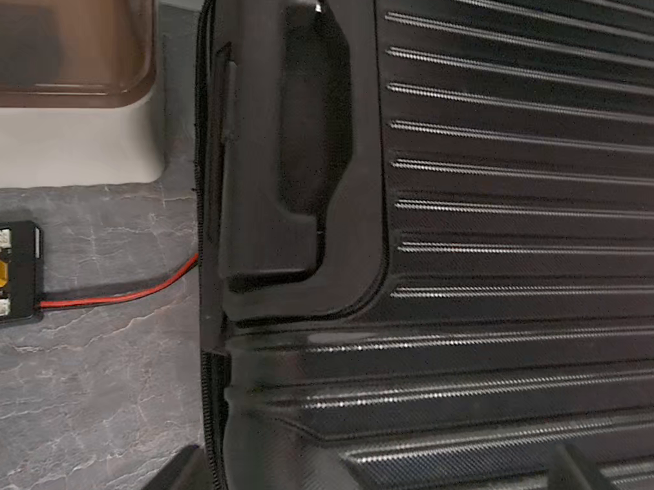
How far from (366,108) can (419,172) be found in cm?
3.8

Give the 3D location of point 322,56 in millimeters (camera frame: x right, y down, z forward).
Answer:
(-1, -92, 222)

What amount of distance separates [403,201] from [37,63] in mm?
189

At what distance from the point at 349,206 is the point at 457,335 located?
70 mm

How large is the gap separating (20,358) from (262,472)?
24.1cm

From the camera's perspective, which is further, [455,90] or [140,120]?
[140,120]

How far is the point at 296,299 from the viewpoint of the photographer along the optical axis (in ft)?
0.59

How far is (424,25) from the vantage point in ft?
0.73

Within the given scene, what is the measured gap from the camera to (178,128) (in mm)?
395

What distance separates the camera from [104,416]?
0.33 meters

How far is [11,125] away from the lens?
25.4 centimetres

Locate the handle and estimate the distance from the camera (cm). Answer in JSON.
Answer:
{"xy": [258, 122], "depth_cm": 20.1}

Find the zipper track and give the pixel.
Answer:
(210, 453)

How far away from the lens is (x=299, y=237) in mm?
189

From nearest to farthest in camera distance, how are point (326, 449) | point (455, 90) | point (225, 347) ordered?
point (326, 449) < point (225, 347) < point (455, 90)

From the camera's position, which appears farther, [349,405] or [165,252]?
[165,252]

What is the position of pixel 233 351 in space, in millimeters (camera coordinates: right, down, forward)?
(-38, 41, 188)

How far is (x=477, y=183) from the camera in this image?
0.20m

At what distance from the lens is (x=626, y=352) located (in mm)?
197
